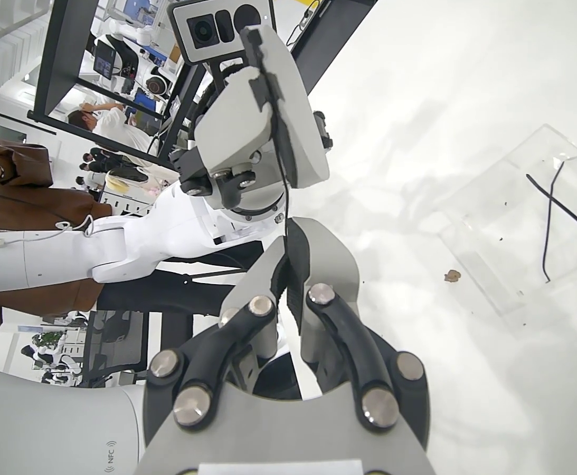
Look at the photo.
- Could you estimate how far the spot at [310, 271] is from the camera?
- ~3.7 inches.
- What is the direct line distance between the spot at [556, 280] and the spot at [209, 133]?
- ~9.8 inches.
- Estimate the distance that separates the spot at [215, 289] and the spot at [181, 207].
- ~30.4 inches.
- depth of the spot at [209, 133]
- ~4.0 inches.
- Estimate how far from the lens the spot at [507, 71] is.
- ~8.2 inches.
